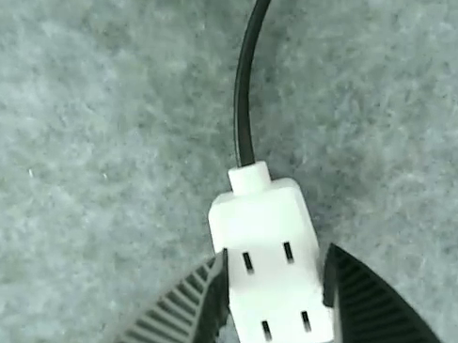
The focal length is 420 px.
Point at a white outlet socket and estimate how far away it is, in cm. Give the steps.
Location: (269, 272)
Edges: (229, 269), (318, 245)
Size in pixels = √((318 - 229)² + (269 - 245)²) = 92 px
Real size ≈ 2.6 cm
Distance from the camera = focal length · real size / size in pixels = 420 · 2.6 / 92 = 11.9 cm
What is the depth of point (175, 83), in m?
0.127
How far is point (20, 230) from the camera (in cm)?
13.6
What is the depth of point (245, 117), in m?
0.115
